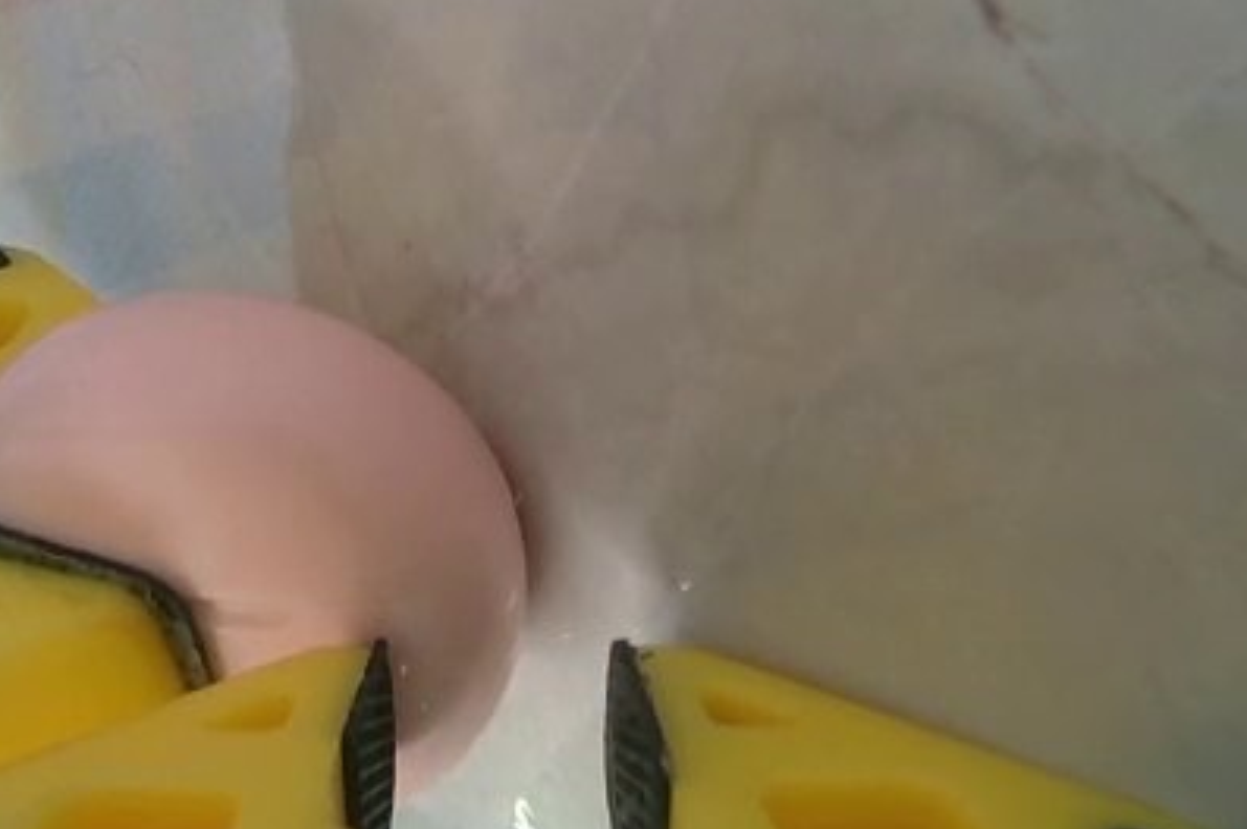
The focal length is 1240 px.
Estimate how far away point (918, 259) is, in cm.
6.4
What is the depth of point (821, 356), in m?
0.07
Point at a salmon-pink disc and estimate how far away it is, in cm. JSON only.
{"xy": [246, 450], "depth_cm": 8.9}
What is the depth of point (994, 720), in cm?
7.0
